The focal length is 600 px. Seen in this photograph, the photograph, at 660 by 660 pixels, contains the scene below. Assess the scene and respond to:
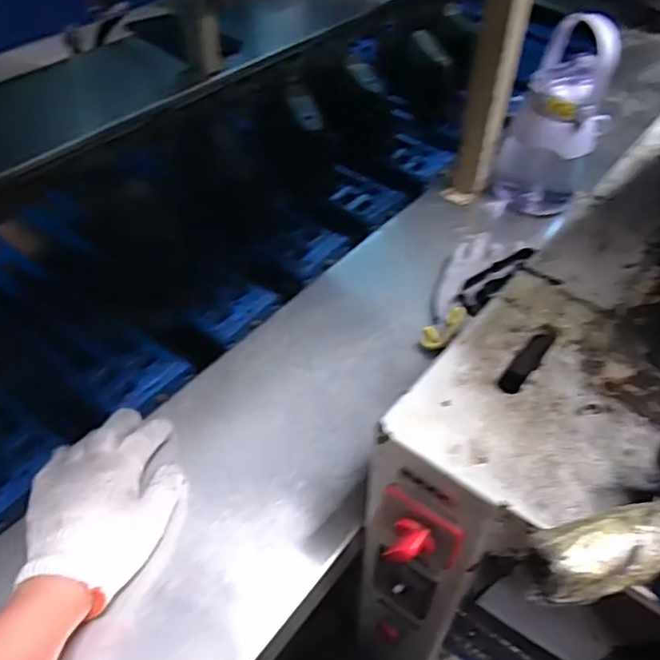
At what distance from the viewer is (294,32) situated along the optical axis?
158.4cm

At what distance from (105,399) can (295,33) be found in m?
1.268

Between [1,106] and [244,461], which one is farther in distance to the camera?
[1,106]

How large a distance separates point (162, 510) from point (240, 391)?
0.481 ft

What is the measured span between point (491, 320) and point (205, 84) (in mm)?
791

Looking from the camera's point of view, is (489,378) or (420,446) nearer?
(420,446)

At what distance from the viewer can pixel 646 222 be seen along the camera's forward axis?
1.769 feet

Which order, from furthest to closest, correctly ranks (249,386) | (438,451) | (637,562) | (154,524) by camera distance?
(249,386) → (154,524) → (438,451) → (637,562)

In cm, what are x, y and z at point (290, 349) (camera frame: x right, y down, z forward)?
(-4.1, 2.3, 64.8)

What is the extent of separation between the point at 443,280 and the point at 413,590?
35.6 cm

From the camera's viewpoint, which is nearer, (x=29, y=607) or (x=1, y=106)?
(x=29, y=607)

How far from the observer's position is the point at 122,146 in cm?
95.4

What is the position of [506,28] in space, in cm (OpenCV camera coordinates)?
(20.2, -34.0, 68.9)

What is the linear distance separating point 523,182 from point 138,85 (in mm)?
723

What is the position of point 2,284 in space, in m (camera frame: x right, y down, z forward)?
(-0.396, -0.052, 0.769)

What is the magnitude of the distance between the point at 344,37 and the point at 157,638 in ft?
3.904

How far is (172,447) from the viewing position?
1.771 feet

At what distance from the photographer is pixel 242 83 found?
3.587 ft

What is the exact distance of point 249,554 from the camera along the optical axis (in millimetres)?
481

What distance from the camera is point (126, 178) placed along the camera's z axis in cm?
69.1

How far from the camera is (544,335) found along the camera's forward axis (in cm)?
44.6

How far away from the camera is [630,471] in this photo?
355 millimetres

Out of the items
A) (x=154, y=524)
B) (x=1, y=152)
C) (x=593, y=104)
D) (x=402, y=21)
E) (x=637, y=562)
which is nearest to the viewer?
(x=637, y=562)
